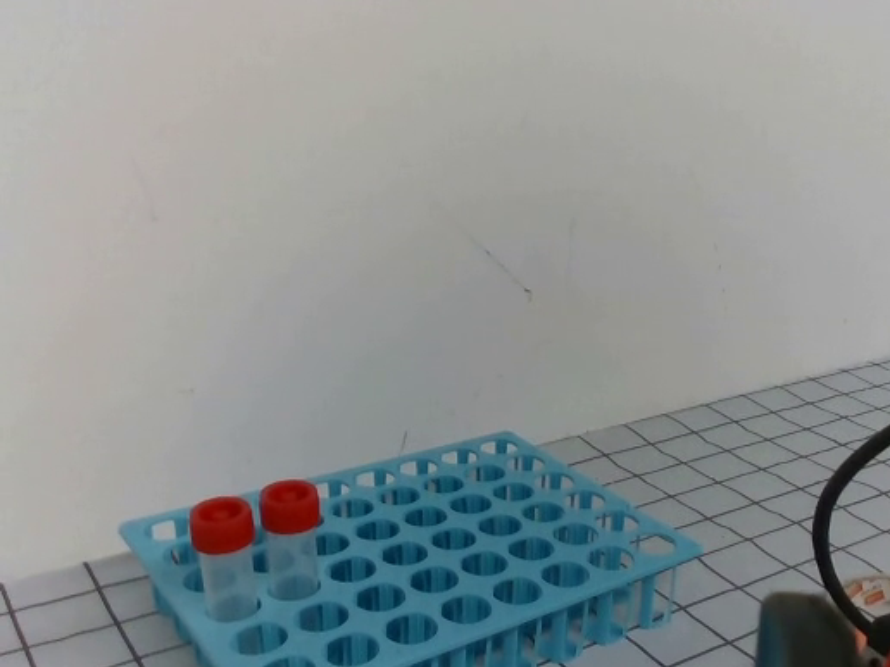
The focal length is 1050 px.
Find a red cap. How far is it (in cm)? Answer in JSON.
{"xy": [288, 502], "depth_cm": 53.8}
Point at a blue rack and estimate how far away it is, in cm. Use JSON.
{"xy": [476, 561], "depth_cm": 60.7}
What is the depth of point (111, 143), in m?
0.605
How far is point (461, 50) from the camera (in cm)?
70.9
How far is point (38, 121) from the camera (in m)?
0.579
